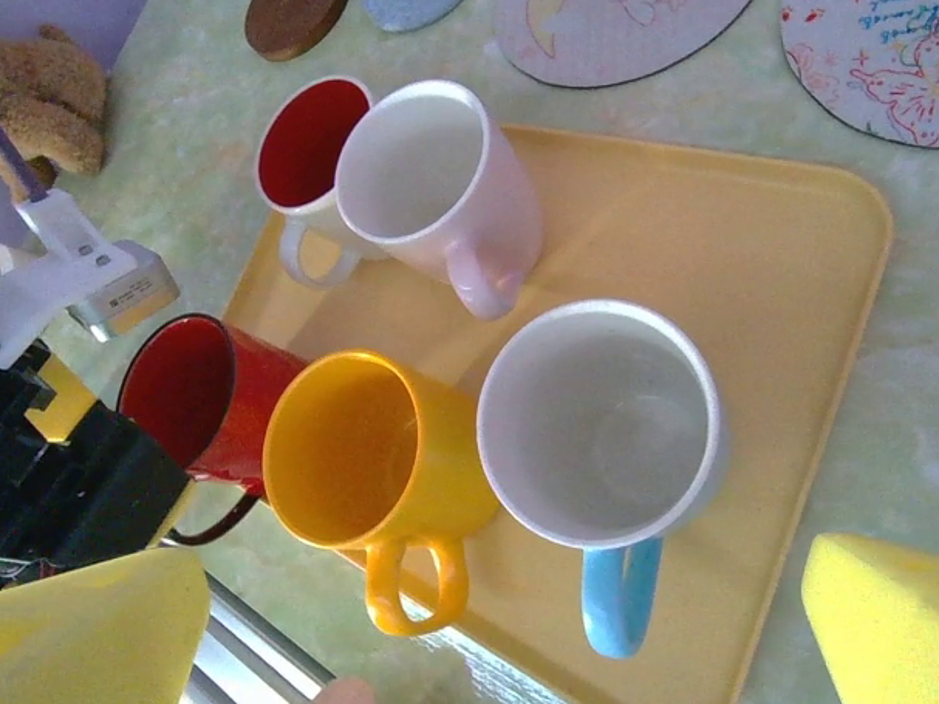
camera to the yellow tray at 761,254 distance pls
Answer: approximately 29.1 centimetres
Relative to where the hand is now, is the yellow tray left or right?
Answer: right
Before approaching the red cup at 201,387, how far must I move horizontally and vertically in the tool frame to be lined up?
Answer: left: 17.0 centimetres, down: 10.1 centimetres
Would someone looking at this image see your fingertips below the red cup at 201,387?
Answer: yes
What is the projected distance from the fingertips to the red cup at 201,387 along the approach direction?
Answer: approximately 23.1 centimetres
